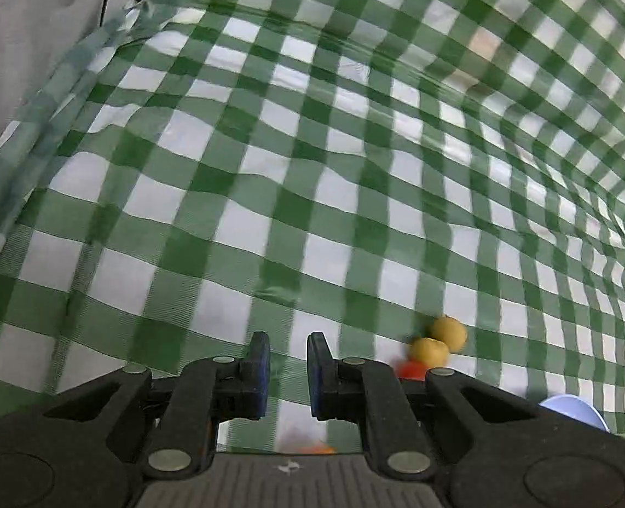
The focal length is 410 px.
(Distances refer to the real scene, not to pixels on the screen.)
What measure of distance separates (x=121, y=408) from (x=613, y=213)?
27.22 inches

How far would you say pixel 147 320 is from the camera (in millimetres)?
211

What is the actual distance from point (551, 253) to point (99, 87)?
0.468 m

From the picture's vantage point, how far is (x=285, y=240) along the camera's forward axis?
0.274 m

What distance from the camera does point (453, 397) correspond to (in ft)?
0.276

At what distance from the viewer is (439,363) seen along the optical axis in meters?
0.269

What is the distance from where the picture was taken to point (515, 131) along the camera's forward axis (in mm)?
466

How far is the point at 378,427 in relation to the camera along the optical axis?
0.237 feet

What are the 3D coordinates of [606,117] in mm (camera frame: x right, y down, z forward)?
(402, -180, 424)

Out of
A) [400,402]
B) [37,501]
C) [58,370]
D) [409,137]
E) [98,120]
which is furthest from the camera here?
[409,137]

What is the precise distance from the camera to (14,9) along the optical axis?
0.153m

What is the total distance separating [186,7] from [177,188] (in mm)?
239

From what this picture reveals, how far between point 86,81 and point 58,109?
0.119 ft

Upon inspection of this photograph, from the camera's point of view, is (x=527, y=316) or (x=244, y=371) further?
(x=527, y=316)

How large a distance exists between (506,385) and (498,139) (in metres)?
0.295

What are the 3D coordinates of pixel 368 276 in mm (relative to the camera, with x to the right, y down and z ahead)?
(40, 16, 292)

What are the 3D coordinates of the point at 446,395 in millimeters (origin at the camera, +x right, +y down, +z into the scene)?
(31, 32, 86)

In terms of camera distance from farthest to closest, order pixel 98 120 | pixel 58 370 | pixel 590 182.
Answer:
1. pixel 590 182
2. pixel 98 120
3. pixel 58 370

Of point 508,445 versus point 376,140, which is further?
point 376,140

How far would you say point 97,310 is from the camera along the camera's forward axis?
198mm

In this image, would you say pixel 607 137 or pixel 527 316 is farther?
pixel 607 137

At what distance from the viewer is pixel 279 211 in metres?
0.281

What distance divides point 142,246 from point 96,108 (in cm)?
12.2
